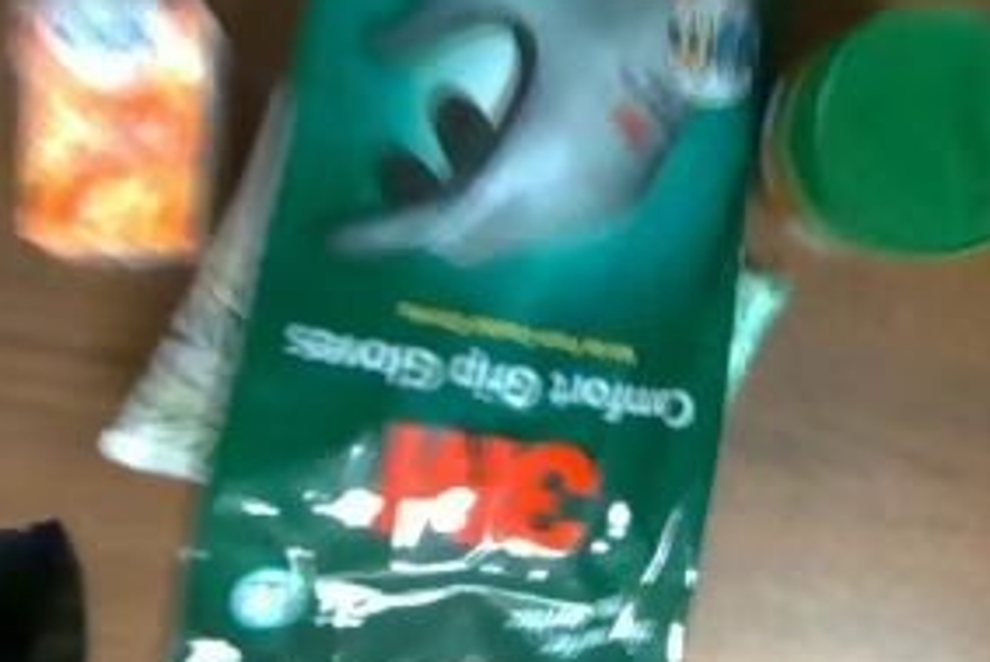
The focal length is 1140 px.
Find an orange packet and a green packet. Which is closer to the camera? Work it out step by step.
Orange packet: pixel (110, 40), depth ≈ 32.2 cm
Green packet: pixel (460, 478), depth ≈ 29.2 cm
Comparison: 29.2 < 32.2
Answer: green packet
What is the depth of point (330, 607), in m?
0.285
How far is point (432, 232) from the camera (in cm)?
29.2
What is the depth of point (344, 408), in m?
0.284
